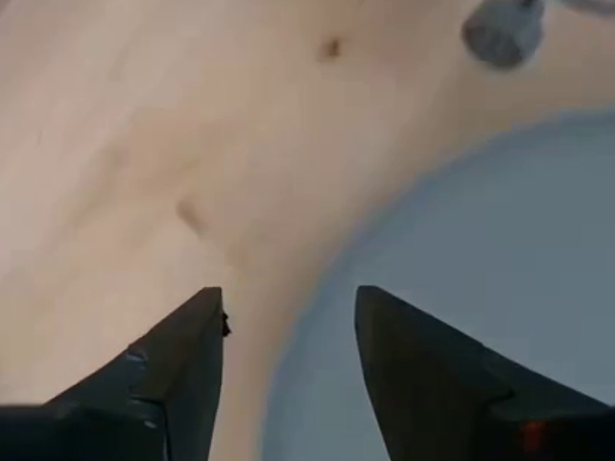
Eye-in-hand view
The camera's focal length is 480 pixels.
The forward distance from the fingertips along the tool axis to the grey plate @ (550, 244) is eight centimetres.
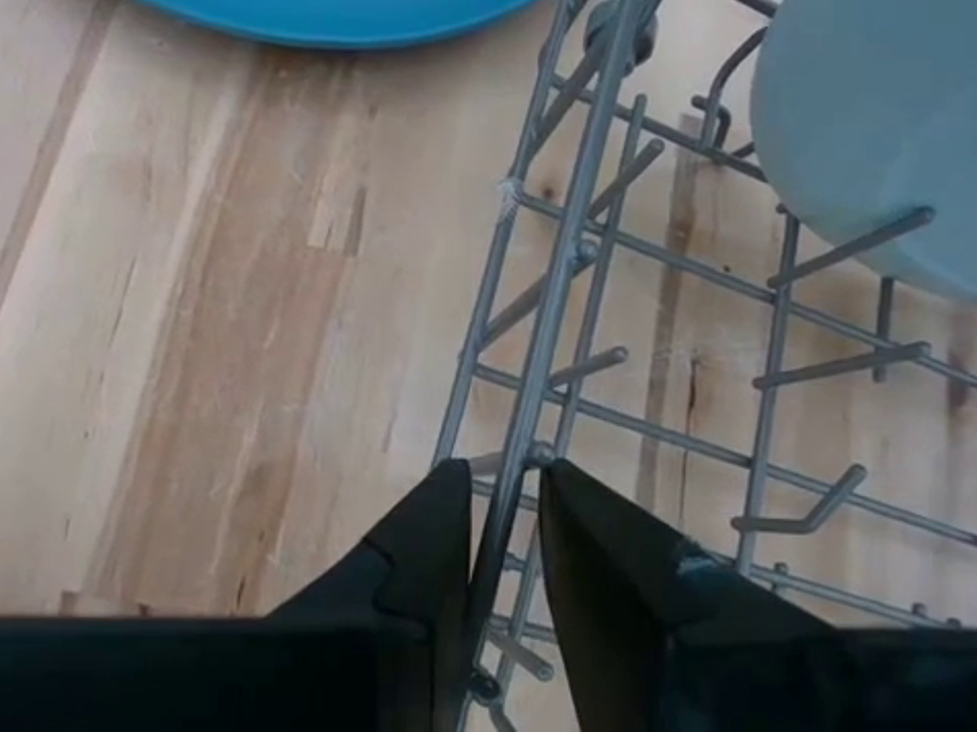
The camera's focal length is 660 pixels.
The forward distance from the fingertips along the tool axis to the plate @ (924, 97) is six centimetres.
